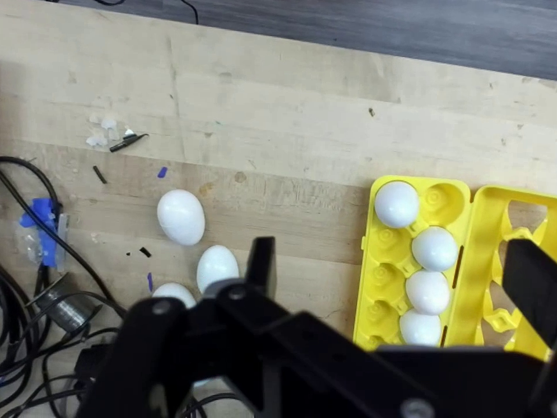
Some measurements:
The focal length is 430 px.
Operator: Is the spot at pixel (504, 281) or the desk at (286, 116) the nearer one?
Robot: The spot at pixel (504, 281).
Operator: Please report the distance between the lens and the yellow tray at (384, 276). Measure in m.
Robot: 0.466 meters.
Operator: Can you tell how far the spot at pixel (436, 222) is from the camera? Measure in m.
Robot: 0.445 meters.
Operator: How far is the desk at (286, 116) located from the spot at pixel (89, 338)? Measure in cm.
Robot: 35.3 centimeters.
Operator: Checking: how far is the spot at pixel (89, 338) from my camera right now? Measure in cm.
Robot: 52.7 centimeters.
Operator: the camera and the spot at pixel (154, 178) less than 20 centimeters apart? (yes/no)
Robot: No.
